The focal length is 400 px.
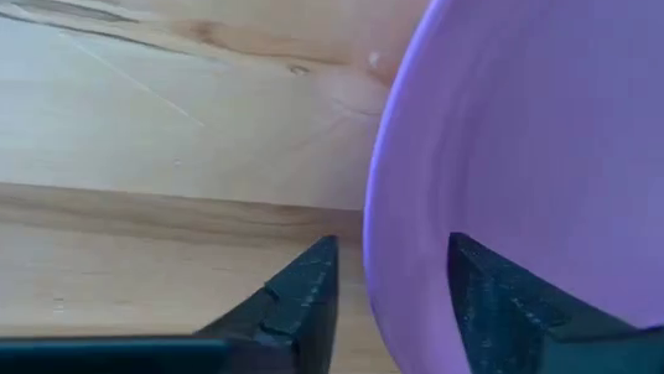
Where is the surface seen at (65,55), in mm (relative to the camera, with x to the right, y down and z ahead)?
(-59, -29, 93)

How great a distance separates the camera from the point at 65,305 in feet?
0.402

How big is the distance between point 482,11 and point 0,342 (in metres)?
0.098

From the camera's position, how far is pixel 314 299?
0.069 m

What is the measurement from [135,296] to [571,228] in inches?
5.49

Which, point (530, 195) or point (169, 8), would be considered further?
point (530, 195)

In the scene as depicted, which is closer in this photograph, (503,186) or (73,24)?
(73,24)

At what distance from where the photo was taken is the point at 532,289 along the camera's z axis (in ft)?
0.236

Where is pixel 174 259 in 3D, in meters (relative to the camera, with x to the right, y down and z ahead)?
(-0.046, 0.021, 0.120)

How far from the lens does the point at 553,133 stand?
0.113 meters

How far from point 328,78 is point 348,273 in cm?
6.3

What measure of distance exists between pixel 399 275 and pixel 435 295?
0.059ft

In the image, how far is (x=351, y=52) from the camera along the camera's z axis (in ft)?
0.327

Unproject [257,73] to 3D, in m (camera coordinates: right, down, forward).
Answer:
(-0.018, -0.028, 0.099)

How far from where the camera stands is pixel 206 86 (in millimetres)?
99

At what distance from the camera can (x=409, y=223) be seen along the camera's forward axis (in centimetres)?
10.6

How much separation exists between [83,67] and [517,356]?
4.26 inches

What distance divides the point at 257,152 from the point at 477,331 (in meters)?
0.069

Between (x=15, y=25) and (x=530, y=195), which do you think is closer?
(x=15, y=25)

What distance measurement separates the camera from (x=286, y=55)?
0.322 ft

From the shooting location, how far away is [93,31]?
91 mm
